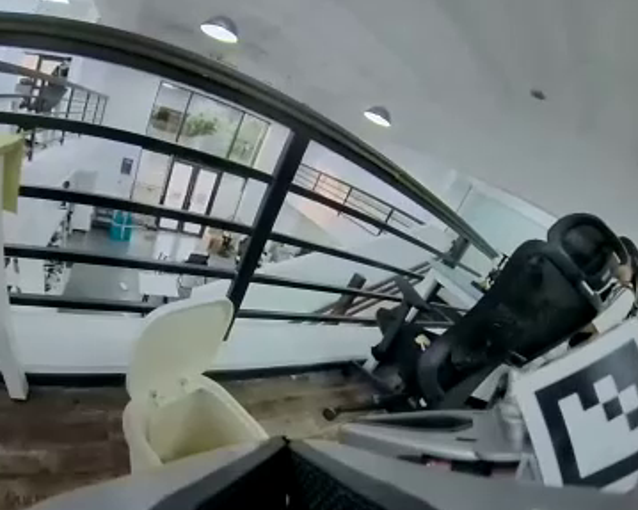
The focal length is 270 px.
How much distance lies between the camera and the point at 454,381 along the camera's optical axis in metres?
0.867

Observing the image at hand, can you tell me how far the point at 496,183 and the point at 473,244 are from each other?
149.88 inches

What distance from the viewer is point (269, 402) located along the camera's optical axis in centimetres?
97.0

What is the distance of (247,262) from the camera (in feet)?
3.001

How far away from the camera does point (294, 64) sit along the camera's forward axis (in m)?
5.186

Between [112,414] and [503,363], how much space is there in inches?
51.37

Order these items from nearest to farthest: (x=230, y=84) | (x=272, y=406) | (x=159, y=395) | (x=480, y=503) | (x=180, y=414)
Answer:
1. (x=480, y=503)
2. (x=159, y=395)
3. (x=180, y=414)
4. (x=230, y=84)
5. (x=272, y=406)

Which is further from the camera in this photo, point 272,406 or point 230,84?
point 272,406

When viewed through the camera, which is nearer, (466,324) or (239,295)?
(466,324)

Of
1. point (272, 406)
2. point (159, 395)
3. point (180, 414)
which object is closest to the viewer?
point (159, 395)

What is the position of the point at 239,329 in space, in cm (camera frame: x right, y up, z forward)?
(-36.4, -33.8, 115.2)

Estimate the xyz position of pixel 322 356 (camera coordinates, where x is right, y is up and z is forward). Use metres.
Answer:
(0.026, -0.504, 1.279)

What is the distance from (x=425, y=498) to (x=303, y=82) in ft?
22.506

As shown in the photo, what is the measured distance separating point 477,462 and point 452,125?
5472 mm

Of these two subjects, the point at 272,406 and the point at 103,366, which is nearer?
the point at 103,366

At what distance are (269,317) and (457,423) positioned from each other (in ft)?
3.388

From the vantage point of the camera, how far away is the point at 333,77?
16.706ft

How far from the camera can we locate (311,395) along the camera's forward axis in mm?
1118

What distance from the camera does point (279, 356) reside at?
1.134 m

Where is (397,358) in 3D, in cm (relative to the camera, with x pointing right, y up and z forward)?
(31.8, -39.6, 99.9)

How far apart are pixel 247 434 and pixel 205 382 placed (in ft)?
0.464

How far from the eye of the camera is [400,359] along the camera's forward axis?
38.61 inches

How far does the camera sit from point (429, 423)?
16.0 centimetres
